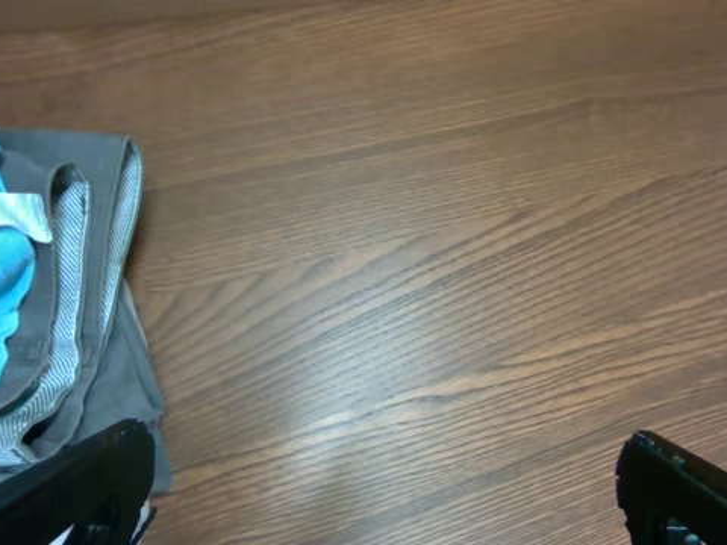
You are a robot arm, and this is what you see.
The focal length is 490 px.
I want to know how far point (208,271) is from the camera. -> 380mm
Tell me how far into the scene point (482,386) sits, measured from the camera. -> 379mm
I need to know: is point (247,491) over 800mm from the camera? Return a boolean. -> false
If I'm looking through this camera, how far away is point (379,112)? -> 448mm
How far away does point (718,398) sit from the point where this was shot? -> 403mm
